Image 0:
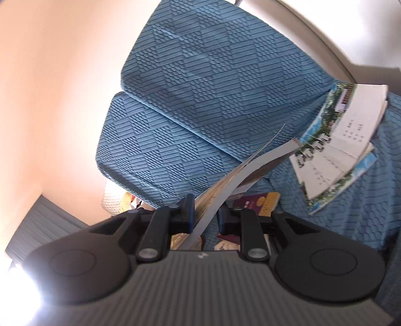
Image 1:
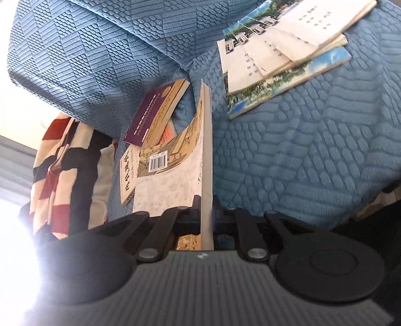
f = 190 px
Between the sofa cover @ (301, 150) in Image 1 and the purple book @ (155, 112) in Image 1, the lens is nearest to the sofa cover.
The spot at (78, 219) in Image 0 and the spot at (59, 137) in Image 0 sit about 1615 mm from each other.
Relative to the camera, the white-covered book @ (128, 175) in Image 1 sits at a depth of 390 mm.
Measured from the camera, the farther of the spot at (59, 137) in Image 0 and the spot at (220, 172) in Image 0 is the spot at (59, 137) in Image 0.
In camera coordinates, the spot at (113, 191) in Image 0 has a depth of 2004 mm.
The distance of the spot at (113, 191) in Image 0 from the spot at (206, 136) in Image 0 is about 1928 mm.
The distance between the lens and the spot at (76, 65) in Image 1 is 349 mm.
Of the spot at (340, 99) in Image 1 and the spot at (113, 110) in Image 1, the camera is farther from the spot at (113, 110) in Image 1.
